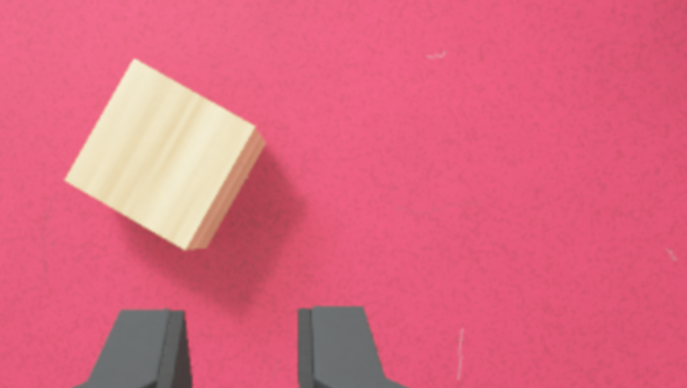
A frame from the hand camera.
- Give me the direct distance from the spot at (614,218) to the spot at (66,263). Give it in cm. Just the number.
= 17.6
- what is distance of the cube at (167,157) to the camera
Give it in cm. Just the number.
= 23.0
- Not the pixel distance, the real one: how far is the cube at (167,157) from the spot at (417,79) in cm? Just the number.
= 8.8
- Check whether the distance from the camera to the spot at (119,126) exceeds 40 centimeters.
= no
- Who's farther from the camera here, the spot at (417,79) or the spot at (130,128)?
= spot at (417,79)
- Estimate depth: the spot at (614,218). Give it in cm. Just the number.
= 27.1
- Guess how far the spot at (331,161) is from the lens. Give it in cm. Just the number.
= 27.1
